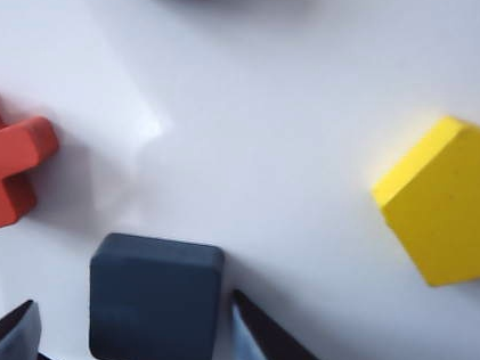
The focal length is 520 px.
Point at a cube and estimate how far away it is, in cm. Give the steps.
Pixel: (155, 287)
Edges: (90, 295), (216, 312)
Size in the image = sqrt((216 - 90)^2 + (312 - 295)^2) = 127 px
Real size: about 3.0 cm
Distance = focal length * real size / size in the image = 520 * 3.0 / 127 = 12.3 cm
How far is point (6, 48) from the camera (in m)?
0.119
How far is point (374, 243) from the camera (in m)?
0.124
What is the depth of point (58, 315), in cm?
14.7
